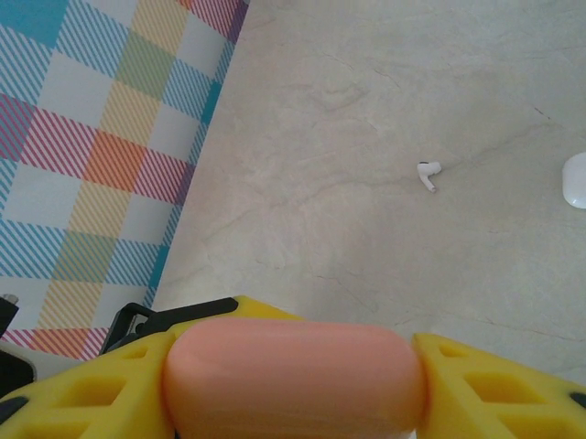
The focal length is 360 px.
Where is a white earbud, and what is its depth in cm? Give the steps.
Position in the image: (428, 174)
Endpoints: (429, 162), (429, 190)
Apparent span = 190 - 162 = 28 px
Physical span ≈ 2.9 cm
Depth = focal length * physical span / apparent span = 360 * 2.9 / 28 = 37.3 cm
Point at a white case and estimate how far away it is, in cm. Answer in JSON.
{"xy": [576, 179], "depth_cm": 27.9}
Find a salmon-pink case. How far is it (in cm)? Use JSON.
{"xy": [293, 389], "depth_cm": 6.7}
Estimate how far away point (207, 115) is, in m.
0.73
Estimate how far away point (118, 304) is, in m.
0.68
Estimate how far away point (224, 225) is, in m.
0.58
